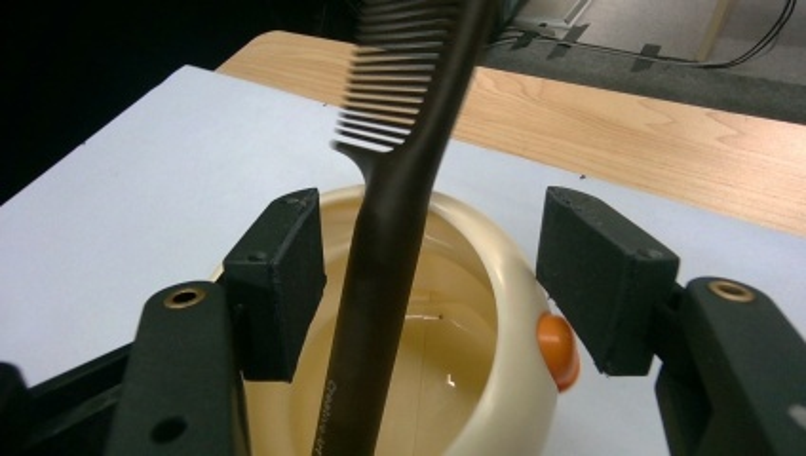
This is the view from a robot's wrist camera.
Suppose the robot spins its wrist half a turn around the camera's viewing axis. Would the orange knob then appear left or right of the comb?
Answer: left
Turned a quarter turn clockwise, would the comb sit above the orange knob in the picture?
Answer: yes
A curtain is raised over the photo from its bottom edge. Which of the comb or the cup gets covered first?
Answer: the cup
